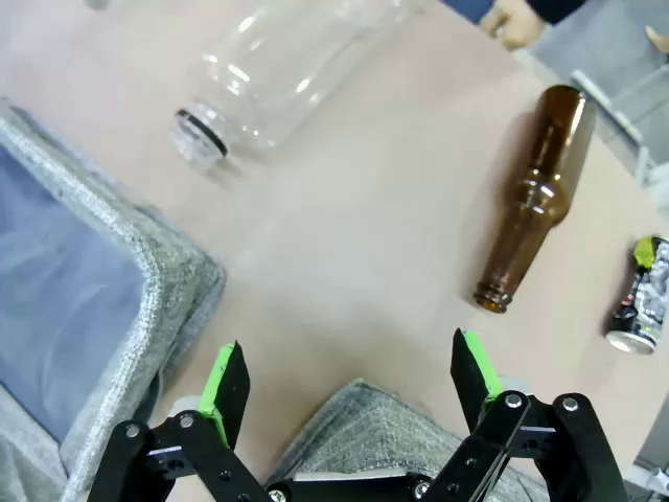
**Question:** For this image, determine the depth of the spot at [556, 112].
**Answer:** ~9.7 inches

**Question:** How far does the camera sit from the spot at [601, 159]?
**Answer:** ~11.7 inches

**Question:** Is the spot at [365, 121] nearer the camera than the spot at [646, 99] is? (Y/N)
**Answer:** Y

